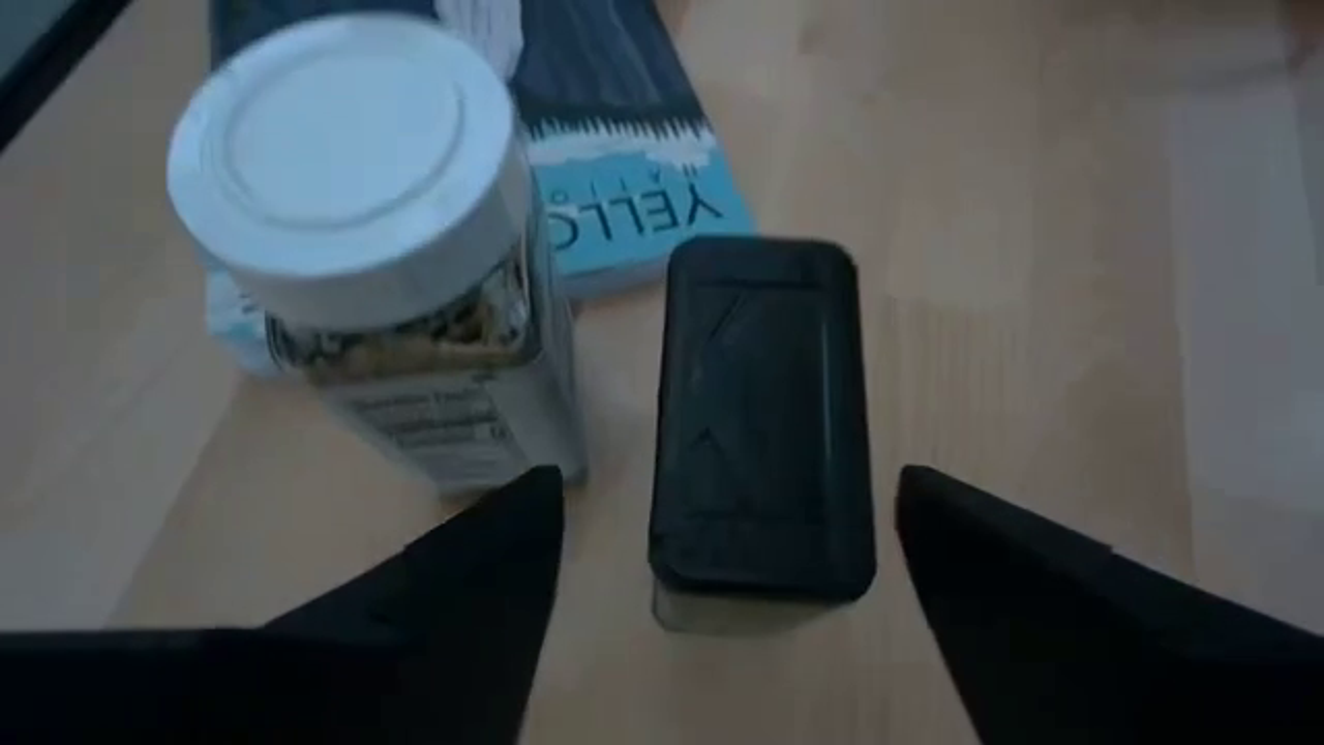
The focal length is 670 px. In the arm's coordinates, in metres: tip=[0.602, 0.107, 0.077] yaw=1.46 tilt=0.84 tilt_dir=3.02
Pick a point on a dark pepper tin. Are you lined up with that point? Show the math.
Dark pepper tin: at (756, 423)
Where the gripper would land if lowered straight down: (733, 488)
Error right in the image ≈ 0.002 m
Error up in the image ≈ 0.004 m
Image right, in the arm's axes = (cos(yaw), sin(yaw)) = (cos(1.46), sin(1.46)) = (0.111, 0.994)
Image up, in the arm's axes = (-sin(yaw), cos(yaw)) = (-0.994, 0.111)
Move = error right · image right + error up · image up = 0.002 · (0.111, 0.994) + 0.004 · (-0.994, 0.111) = (-0.004, 0.002) m
New position = tip + move = (0.602, 0.107) + (-0.004, 0.002) = (0.598, 0.109) m
Length of the move = √((-0.004)² + 0.002²) = 0.004 m
Lined up (within 0.02 m)? 0.004 < 0.02, so yes
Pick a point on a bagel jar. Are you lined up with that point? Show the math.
Bagel jar: at (373, 247)
Where the gripper would land if lowered straight down: (733, 488)
Error right in the image ≈ -0.047 m
Error up in the image ≈ 0.016 m
Image right, in the arm's axes = (cos(yaw), sin(yaw)) = (cos(1.46), sin(1.46)) = (0.111, 0.994)
Image up, in the arm's axes = (-sin(yaw), cos(yaw)) = (-0.994, 0.111)
Move = error right · image right + error up · image up = -0.047 · (0.111, 0.994) + 0.016 · (-0.994, 0.111) = (-0.021, -0.045) m
New position = tip + move = (0.602, 0.107) + (-0.021, -0.045) = (0.581, 0.062) m
Length of the move = √((-0.021)² + (-0.045)²) = 0.050 m
Lined up (within 0.02 m)? 0.050 ≥ 0.02, so no
